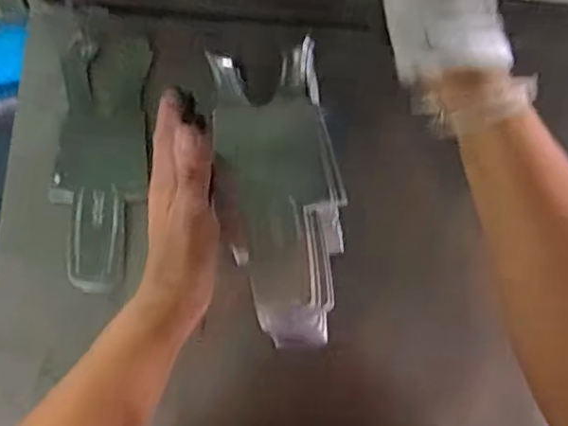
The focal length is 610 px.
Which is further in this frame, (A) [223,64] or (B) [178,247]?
(A) [223,64]

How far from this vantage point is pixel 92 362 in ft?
1.104

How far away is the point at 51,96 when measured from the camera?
0.478m

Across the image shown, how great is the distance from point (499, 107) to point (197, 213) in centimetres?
17.1

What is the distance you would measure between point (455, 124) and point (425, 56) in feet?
0.127

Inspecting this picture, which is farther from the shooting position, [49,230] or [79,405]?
[49,230]

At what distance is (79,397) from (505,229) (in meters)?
0.241

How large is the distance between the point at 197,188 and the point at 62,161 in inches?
6.88

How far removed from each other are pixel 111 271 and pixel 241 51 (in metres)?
0.197

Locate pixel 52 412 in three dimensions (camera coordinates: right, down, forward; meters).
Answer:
(-0.121, 0.104, 0.322)

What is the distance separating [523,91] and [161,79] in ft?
0.918

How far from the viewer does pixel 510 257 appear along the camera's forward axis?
1.044 feet

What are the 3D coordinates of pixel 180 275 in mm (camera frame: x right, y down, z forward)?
(-59, 35, 351)

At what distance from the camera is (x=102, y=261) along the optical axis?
0.469 meters

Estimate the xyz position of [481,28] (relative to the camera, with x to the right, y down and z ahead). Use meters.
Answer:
(0.099, -0.092, 0.307)

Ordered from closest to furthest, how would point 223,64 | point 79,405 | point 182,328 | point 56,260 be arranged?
1. point 79,405
2. point 182,328
3. point 223,64
4. point 56,260

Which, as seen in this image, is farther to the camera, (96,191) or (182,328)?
(96,191)

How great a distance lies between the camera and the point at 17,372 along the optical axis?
459 mm

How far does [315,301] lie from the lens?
1.322 ft

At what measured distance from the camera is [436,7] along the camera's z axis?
30.2 cm

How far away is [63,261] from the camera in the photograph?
469 mm

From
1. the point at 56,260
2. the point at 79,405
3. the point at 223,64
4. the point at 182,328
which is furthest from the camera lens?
the point at 56,260

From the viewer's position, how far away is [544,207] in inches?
11.75
